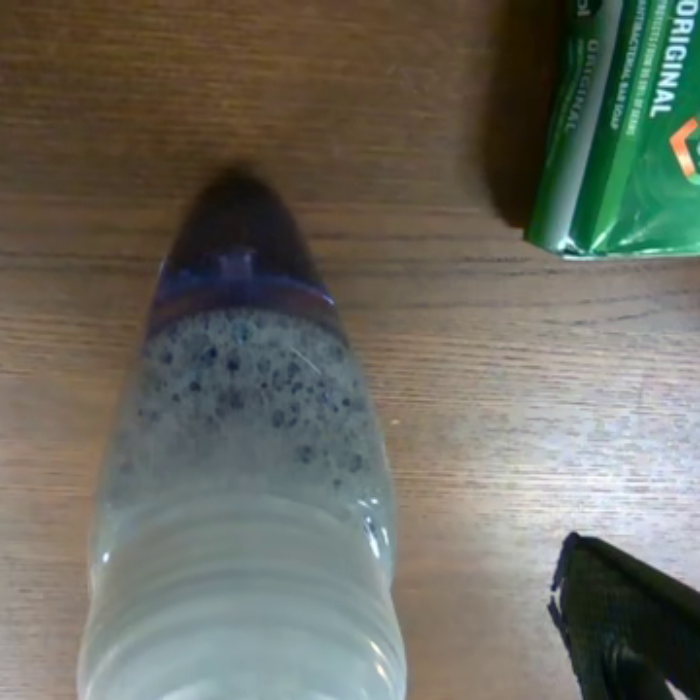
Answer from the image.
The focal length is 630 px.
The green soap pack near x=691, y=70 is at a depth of 13.8 cm.
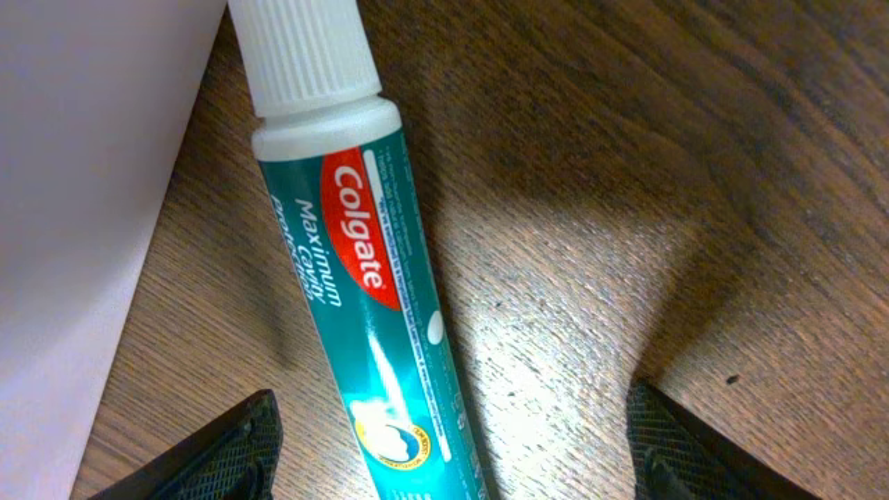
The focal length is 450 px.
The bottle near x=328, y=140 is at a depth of 6.0 cm.
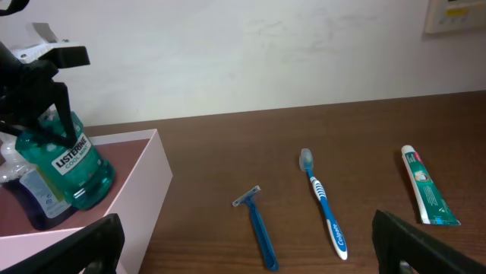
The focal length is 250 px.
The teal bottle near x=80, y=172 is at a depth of 33.9 cm.
